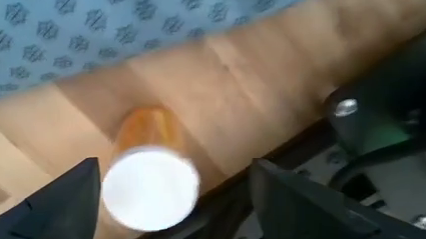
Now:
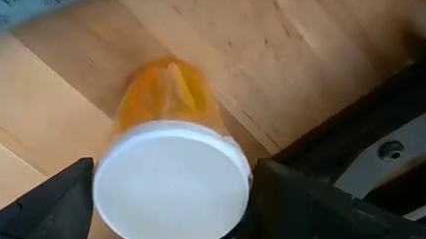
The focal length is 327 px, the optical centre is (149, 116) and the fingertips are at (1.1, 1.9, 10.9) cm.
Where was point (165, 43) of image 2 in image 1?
[156, 95]
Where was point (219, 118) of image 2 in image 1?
[183, 146]
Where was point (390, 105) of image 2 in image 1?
[304, 146]
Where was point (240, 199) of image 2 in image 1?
[190, 198]
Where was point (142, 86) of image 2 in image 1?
[136, 122]
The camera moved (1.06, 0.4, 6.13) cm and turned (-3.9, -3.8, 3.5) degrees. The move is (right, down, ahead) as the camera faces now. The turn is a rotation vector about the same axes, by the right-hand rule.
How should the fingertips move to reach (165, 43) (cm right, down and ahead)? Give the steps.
In image 1: (156, 95)
Lens distortion: small
With the camera's turn undone = (156, 95) rotated by (3.9, 3.8, -3.5) degrees = (176, 71)
Parallax in y = 71 - 43 = 28 px
Pixels from centre = 71 - 116 = -45 px
Depth = (focal length · move down - pixels from centre · move ahead) / parallax = (327 · 0.4 - (-45) · 6.13) / 28 = (130.8 - (-275.85)) / 28 = 406.65 / 28 = 14.5 cm
Right of the camera = (x - centre x) · depth / focal length = (165 - 149) · 14.5 / 327 = 0.7 cm
Down from the camera = (y - centre y) · depth / focal length = (43 - 116) · 14.5 / 327 = -3.2 cm
From the fingertips = (right, down, depth) - fingertips = (0.7, -3.2, 14.5) - (1.1, 1.9, 10.9) = (-0.4, -5.1, 3.6) cm
Between the fingers? no
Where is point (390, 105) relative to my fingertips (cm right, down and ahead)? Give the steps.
In image 1: (304, 146)
Lens distortion: small
With the camera's turn undone = (304, 146) rotated by (3.9, 3.8, -3.5) degrees = (332, 114)
Parallax in x = 332 - 390 = -58 px
Pixels from centre = 332 - 149 = 183 px
Depth = (focal length · move right - pixels from centre · move ahead) / parallax = (327 · 1.06 - 183 · 6.13) / (-58) = (346.62 - 1121.79) / (-58) = -775.17 / (-58) = 13.4 cm
Right of the camera = (x - centre x) · depth / focal length = (390 - 149) · 13.4 / 327 = 9.9 cm
Down from the camera = (y - centre y) · depth / focal length = (105 - 116) · 13.4 / 327 = -0.5 cm
From the fingertips = (right, down, depth) - fingertips = (9.9, -0.5, 13.4) - (1.1, 1.9, 10.9) = (8.8, -2.4, 2.5) cm
Between the fingers? no
